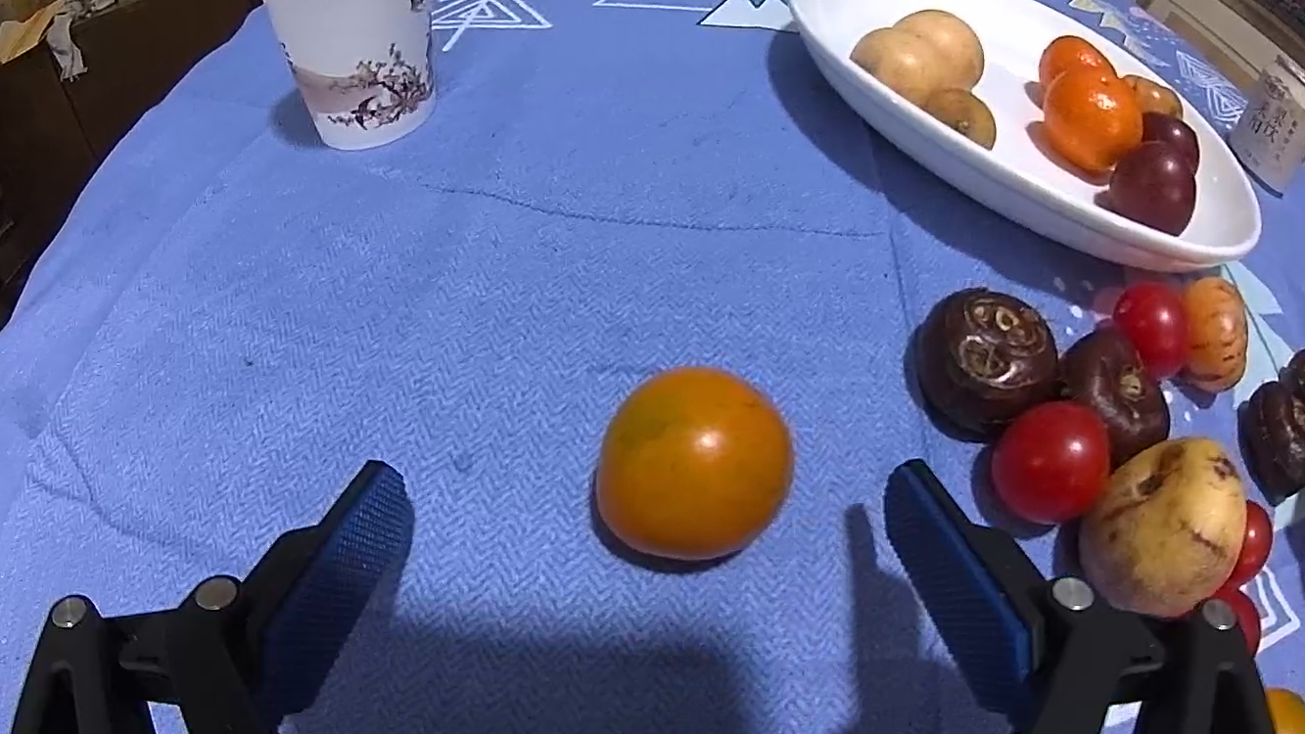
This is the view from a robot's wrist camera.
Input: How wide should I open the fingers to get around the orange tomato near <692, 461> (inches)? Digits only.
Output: 1.4
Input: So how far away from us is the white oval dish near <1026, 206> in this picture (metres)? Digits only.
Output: 0.159
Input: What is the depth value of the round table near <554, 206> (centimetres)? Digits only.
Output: 19.0
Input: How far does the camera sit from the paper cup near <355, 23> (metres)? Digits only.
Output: 0.172
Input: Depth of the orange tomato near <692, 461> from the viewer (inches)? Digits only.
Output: 4.0
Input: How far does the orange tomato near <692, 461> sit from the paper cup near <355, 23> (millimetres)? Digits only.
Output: 177
